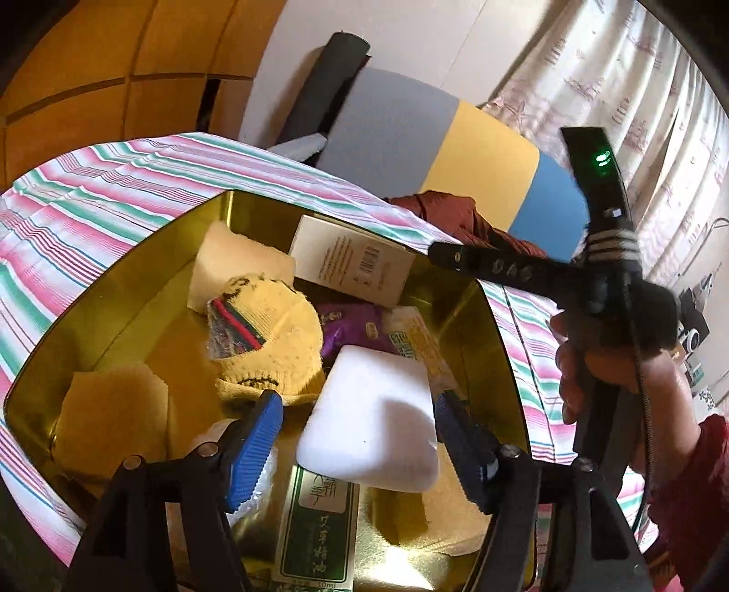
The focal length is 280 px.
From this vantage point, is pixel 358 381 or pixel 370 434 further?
pixel 358 381

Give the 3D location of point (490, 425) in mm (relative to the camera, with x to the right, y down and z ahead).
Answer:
(95, 77, 175)

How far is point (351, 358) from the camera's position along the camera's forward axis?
6.23 inches

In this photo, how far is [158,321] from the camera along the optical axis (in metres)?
0.163

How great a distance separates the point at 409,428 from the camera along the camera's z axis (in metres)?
0.123

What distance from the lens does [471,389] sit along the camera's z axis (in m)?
0.215

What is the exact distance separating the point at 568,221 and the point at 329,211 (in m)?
1.098

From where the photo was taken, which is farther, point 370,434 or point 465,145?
point 465,145

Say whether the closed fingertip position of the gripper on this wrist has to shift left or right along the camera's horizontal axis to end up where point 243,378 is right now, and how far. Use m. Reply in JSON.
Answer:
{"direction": "left", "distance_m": 0.057}

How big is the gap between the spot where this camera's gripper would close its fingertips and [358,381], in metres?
0.013

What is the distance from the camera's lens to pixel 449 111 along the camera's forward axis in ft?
2.481

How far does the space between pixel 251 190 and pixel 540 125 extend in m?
1.244

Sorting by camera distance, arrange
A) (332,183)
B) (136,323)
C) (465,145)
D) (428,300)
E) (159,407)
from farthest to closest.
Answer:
(465,145) → (332,183) → (428,300) → (136,323) → (159,407)

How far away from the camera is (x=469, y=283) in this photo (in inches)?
10.41

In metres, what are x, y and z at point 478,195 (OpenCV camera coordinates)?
(0.436, -0.443, 0.880)

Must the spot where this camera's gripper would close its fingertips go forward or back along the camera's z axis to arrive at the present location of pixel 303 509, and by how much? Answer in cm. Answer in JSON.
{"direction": "back", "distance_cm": 4.0}

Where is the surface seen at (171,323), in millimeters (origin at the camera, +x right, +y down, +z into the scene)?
(-132, 4, 167)

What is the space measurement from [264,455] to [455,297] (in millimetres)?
242

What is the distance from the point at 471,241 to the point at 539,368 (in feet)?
1.197

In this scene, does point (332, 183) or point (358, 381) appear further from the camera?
point (332, 183)

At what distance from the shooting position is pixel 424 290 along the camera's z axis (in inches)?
11.06

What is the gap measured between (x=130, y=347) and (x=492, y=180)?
1.084 metres

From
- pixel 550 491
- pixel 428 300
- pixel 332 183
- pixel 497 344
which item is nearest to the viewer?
pixel 550 491

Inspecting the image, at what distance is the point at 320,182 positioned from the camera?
1.426 feet

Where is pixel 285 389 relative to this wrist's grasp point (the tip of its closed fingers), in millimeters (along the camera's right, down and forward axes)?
(-36, 1, 2)

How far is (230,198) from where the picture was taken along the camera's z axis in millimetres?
234

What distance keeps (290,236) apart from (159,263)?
131mm
